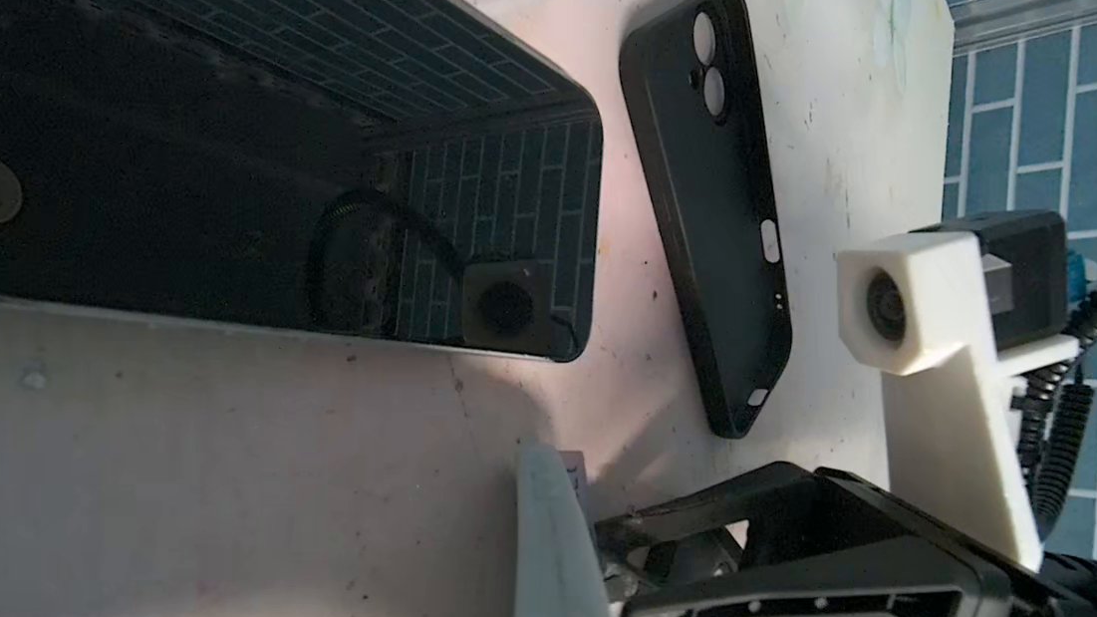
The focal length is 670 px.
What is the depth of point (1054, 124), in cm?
62.5
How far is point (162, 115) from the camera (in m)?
0.108
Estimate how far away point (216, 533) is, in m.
0.123
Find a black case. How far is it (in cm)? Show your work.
Location: (705, 155)
Edges: (676, 7), (753, 420)
Size in the image = √((753 − 676)² + (420 − 7)²) = 420 px
Actual size ≈ 15.3 cm
Depth = focal length × actual size / size in the image = 670 × 15.3 / 420 = 24.4 cm
